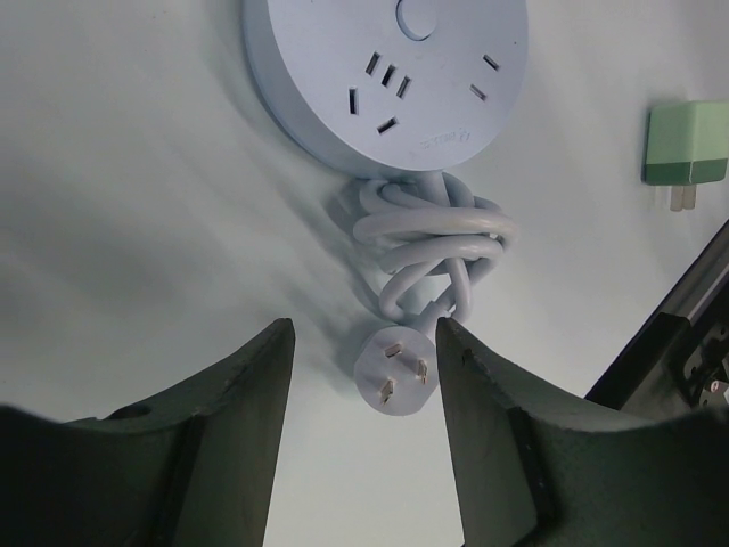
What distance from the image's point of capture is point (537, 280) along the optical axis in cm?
23.6

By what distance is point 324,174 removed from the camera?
17.0 centimetres

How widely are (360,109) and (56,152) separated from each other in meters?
0.092

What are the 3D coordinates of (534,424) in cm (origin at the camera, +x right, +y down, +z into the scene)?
(2.4, 2.1, 6.4)

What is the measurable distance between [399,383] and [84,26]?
15.5cm

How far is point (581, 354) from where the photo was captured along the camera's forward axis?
26.7 centimetres

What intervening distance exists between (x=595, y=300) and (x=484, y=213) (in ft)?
0.497

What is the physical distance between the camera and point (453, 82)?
0.153 m

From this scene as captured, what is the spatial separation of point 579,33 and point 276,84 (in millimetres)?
165

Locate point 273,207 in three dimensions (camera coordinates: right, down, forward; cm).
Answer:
(-3.5, -2.5, 16.3)

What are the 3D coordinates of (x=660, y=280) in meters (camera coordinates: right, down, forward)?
(0.193, 0.003, 0.291)

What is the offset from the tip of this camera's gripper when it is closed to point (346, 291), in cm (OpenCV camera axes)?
(-0.7, -1.2, 3.4)

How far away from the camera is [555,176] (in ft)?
0.746

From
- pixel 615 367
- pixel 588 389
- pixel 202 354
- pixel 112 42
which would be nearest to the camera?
pixel 112 42

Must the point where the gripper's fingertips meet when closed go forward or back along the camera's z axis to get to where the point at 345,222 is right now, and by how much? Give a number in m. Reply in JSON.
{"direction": "forward", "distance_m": 0.028}

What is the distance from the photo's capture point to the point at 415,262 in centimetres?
15.9

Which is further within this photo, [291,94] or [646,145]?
[646,145]

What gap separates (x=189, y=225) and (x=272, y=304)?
42 millimetres

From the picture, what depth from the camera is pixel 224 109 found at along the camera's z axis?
0.490ft

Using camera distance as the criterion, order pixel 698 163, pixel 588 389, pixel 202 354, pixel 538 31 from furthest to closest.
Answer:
pixel 588 389
pixel 698 163
pixel 538 31
pixel 202 354

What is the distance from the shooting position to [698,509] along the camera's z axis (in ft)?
0.120

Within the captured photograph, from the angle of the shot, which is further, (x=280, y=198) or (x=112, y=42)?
(x=280, y=198)

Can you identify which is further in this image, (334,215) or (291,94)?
(334,215)

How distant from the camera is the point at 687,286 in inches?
12.37

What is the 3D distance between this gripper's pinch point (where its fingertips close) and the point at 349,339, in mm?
40

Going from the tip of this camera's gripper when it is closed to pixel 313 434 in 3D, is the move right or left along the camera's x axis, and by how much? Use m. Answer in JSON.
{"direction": "left", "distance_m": 0.021}

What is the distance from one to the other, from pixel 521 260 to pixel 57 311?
0.198 meters
